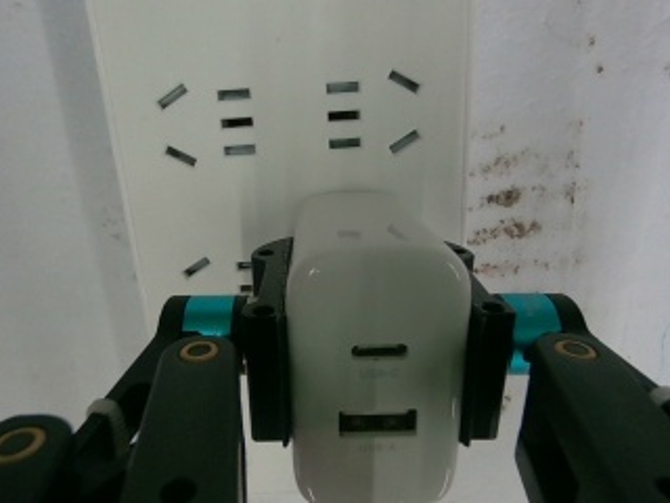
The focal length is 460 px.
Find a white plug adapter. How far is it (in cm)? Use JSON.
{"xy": [377, 277], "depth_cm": 7.1}
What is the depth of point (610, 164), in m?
0.140
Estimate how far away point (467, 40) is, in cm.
10.2
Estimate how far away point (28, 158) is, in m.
0.137
